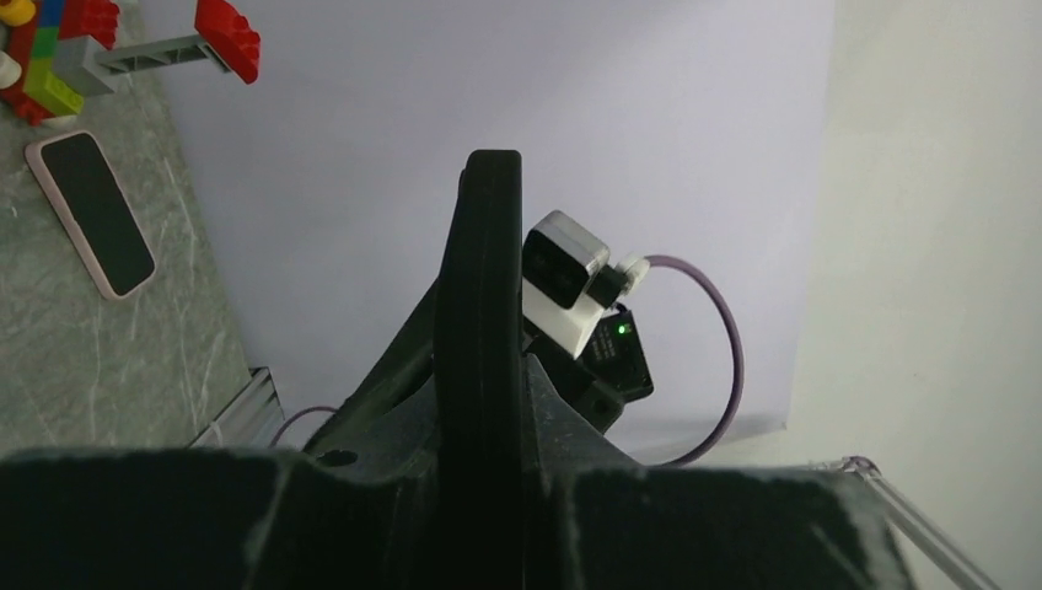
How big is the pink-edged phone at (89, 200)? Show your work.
True size ≈ 15.0 cm
Edge pixels: (54, 138), (138, 288)
Size in pixels = √((138 - 54)² + (288 - 138)²) = 172 px
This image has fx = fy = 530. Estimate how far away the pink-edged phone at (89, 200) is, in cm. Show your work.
Distance = focal length × true size / size in pixels = 530 × 15.0 / 172 = 46.2 cm
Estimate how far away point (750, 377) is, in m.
0.928
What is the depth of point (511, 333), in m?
0.084
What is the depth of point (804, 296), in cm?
87.9
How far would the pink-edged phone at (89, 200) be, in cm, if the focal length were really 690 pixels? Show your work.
Distance = focal length × true size / size in pixels = 690 × 15.0 / 172 = 60.2 cm
